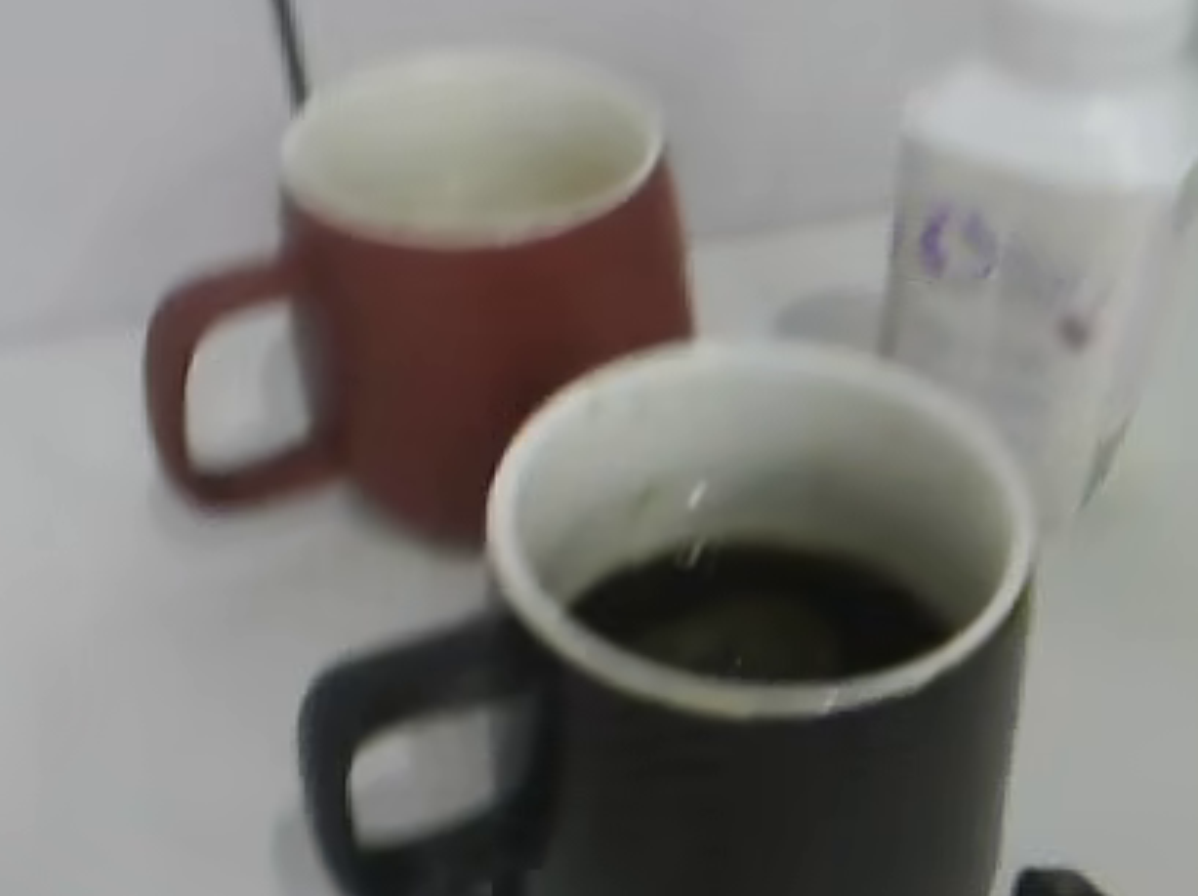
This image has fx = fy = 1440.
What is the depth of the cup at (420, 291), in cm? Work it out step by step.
Physical span ~ 12.7 cm
Opposite edges: (204, 503), (630, 88)
Span in pixels = sqrt((630 - 204)**2 + (503 - 88)**2) = 595 px
Depth = focal length * physical span / span in pixels = 1440 * 12.7 / 595 = 30.7 cm
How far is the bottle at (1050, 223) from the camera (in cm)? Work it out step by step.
Physical span ~ 5.8 cm
Opposite edges: (901, 180), (1173, 259)
Span in pixels = sqrt((1173 - 901)**2 + (259 - 180)**2) = 283 px
Depth = focal length * physical span / span in pixels = 1440 * 5.8 / 283 = 29.5 cm
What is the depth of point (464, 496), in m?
0.307
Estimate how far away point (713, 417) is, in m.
0.245
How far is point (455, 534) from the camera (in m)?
0.316
